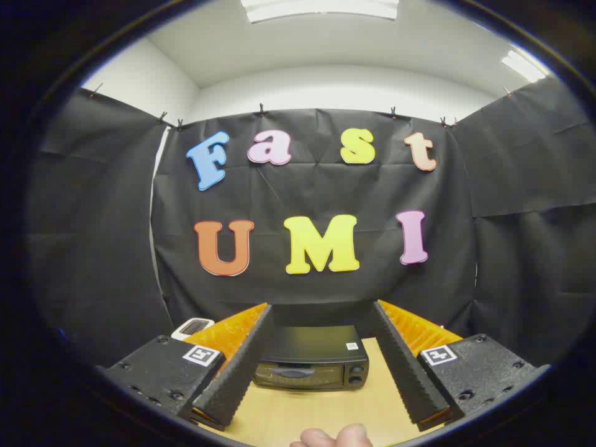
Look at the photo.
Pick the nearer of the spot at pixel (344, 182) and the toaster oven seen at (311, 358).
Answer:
The toaster oven seen at (311, 358).
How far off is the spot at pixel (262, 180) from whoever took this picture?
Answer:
102.7cm.
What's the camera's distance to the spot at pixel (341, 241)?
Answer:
94.9cm.
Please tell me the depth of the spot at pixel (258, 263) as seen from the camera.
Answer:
92.7cm.
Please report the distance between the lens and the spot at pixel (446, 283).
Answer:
82.8cm.
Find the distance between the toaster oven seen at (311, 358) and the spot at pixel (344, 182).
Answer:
91.2cm.
